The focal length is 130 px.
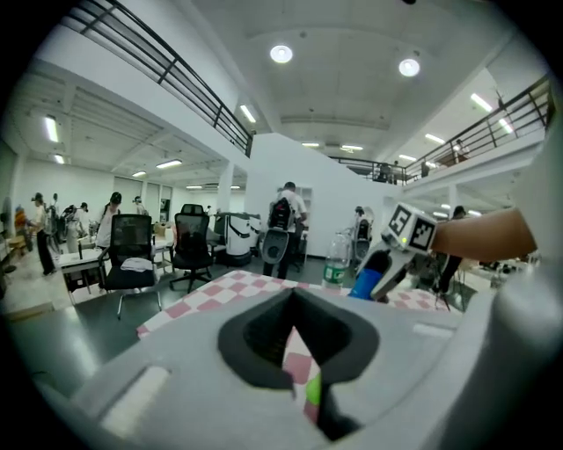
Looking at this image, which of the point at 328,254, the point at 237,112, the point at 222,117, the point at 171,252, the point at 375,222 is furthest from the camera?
the point at 237,112

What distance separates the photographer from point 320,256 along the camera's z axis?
10.273ft

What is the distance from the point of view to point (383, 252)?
0.256 meters

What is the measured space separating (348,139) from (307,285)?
6998mm

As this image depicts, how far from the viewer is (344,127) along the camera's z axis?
467.0 centimetres

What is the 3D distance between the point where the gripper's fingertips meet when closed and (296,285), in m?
0.581

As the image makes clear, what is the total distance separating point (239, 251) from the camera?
2.365 metres

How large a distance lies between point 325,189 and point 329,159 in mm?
780

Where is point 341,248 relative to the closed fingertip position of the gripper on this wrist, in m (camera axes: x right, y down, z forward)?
(0.201, 0.041, 0.384)

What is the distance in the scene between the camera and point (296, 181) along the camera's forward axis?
123.78 inches

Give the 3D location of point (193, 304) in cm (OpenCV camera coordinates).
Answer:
(-33.3, 28.5, 36.9)

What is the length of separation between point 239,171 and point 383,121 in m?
5.766

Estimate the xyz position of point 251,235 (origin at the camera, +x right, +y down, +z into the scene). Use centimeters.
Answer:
(-80.9, 26.0, 283.6)

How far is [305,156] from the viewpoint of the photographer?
3090 millimetres

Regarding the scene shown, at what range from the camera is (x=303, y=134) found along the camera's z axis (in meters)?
5.664

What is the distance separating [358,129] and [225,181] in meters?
5.652

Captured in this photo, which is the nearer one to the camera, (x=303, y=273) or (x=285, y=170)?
(x=303, y=273)

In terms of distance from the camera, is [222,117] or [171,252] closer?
[171,252]

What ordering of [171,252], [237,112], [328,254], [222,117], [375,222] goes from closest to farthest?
[328,254] → [171,252] → [222,117] → [375,222] → [237,112]

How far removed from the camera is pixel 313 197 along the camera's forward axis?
10.149 ft

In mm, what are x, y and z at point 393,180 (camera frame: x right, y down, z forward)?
(3868, -1604, 3988)

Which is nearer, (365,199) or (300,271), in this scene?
(300,271)

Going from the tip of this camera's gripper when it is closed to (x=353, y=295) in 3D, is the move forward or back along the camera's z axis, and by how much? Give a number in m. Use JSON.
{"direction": "forward", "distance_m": 0.145}

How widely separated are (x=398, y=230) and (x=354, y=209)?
3159 mm

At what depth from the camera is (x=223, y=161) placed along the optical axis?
2.691 metres

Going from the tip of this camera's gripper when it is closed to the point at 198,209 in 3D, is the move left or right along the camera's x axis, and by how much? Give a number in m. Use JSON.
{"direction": "left", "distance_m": 1.297}

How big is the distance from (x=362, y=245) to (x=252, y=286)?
8.708 feet
